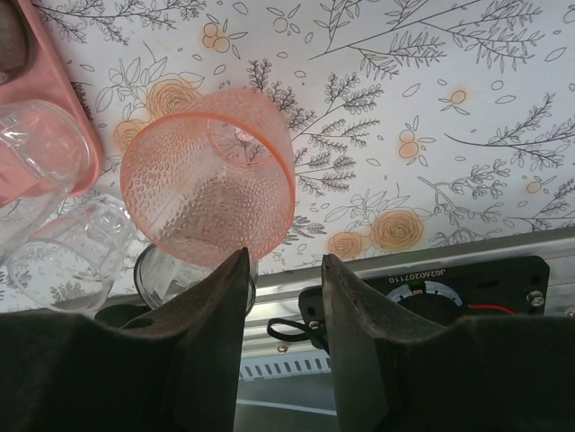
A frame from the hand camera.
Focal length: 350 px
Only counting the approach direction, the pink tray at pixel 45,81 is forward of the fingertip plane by 129 mm.
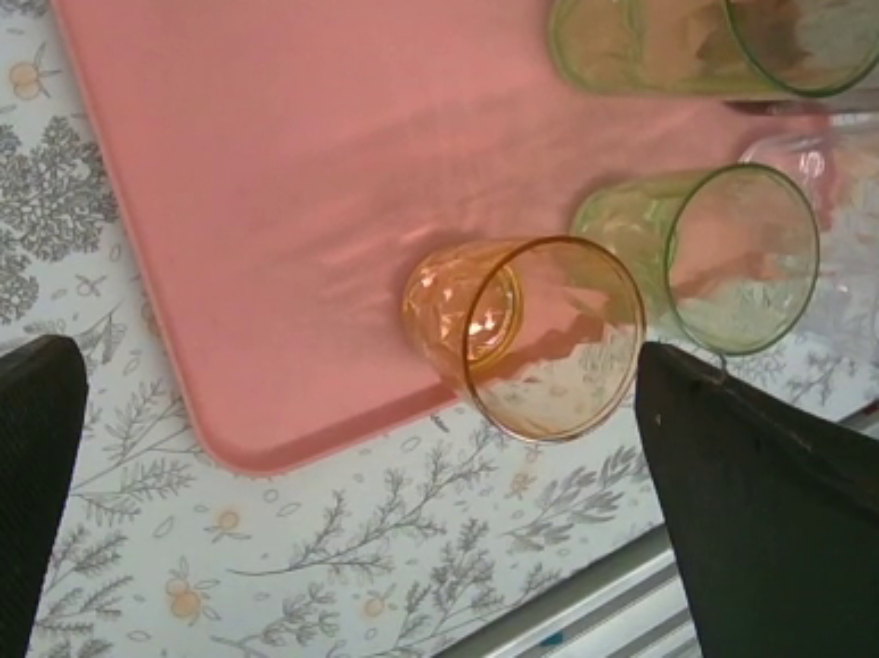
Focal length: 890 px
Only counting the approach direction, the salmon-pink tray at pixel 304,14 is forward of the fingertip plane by 258 mm.
